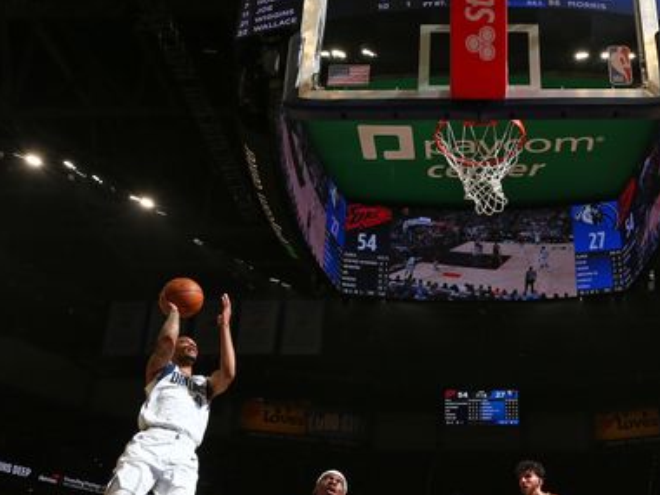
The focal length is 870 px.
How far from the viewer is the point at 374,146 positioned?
434 inches

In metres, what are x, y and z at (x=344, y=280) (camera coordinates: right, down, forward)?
(0.22, 0.45, 11.84)

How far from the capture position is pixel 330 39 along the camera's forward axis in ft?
30.1

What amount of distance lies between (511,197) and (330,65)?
4.73 metres

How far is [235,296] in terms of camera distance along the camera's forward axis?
77.4ft

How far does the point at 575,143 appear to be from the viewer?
1059 cm

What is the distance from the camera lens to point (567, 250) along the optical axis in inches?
463

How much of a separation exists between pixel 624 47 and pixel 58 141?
12210 mm

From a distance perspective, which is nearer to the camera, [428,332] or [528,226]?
[528,226]

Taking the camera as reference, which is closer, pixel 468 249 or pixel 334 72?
pixel 334 72

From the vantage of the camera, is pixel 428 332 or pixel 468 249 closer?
pixel 468 249

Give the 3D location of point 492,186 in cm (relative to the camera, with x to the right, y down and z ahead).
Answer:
(183, -69, 971)

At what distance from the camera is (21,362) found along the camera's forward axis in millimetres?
28007

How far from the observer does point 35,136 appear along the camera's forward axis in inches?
640

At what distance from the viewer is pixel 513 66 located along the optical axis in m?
7.62

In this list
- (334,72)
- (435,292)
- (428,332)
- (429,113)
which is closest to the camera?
(429,113)

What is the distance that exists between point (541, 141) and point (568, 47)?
250cm

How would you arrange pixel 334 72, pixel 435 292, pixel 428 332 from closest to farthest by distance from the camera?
pixel 334 72 → pixel 435 292 → pixel 428 332

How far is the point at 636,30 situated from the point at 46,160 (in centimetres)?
1228

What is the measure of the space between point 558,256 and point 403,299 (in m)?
2.23

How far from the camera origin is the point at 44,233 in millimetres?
21986

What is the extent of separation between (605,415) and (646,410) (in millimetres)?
1520

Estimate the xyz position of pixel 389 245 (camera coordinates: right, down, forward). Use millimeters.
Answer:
(840, -20, 12009)
